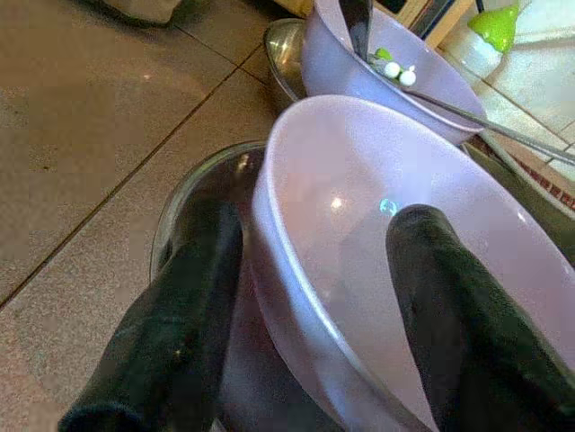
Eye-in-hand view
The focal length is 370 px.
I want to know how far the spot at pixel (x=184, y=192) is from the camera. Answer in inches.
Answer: Approximately 5.6 in.
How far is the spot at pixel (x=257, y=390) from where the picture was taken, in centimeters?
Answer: Approximately 11.6 cm.
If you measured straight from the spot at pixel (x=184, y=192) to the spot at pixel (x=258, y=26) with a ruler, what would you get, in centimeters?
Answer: Approximately 22.7 cm.
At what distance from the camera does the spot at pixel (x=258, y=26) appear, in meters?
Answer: Approximately 0.309 m.
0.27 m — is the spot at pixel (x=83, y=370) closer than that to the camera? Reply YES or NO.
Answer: YES.
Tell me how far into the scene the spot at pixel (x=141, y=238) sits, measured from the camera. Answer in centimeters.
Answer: Approximately 14.6 cm.
